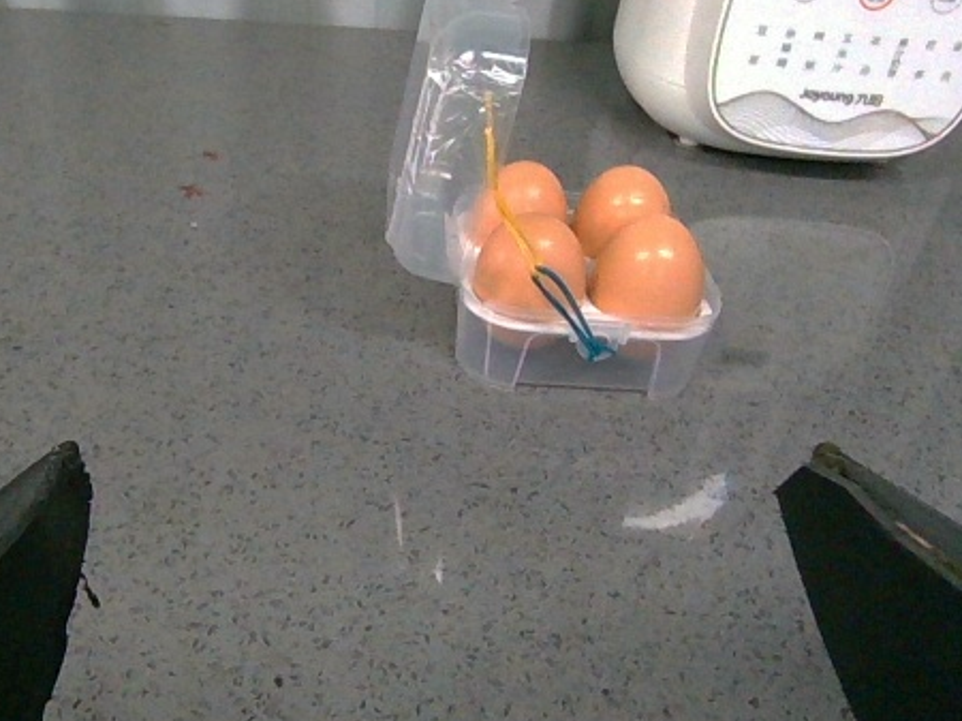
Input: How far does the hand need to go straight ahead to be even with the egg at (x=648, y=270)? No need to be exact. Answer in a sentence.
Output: Along the tool axis, the egg at (x=648, y=270) sits beyond the tool tip by 0.20 metres.
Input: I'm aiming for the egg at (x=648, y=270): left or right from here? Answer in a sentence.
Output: Relative to my fingers, the egg at (x=648, y=270) is on my right.
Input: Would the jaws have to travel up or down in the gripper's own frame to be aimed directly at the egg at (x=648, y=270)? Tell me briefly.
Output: The gripper should go down.
